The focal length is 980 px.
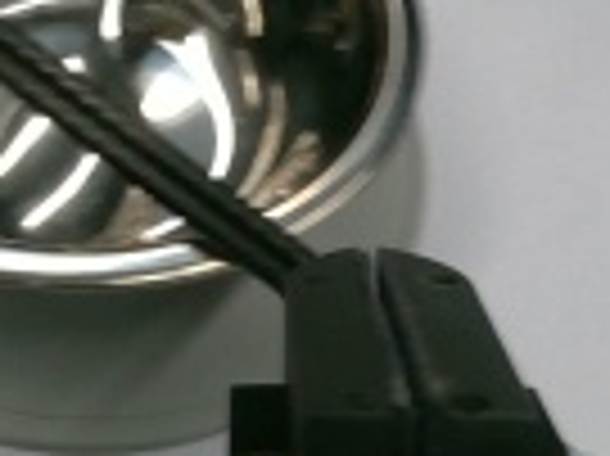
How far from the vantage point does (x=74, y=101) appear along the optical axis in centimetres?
14.9

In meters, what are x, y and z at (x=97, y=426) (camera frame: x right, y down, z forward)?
(-0.042, 0.040, 0.195)

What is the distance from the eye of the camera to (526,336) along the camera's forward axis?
231mm

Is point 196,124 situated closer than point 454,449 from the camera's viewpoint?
No

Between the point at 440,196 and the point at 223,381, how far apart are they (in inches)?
3.09

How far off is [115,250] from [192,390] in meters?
0.049

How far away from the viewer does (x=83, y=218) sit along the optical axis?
0.203 metres

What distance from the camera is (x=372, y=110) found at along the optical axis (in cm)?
19.1

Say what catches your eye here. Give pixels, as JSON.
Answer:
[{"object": "black stick", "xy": [11, 65]}]

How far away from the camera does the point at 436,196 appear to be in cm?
24.8

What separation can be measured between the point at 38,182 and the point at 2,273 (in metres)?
0.051

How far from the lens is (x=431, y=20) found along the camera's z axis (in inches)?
11.10

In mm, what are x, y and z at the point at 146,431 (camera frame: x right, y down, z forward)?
(-32, 41, 197)

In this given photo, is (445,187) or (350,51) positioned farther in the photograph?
(445,187)

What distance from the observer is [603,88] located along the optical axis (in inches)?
11.08

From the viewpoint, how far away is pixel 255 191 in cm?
21.4

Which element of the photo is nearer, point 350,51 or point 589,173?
point 350,51

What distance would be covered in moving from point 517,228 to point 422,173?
28mm
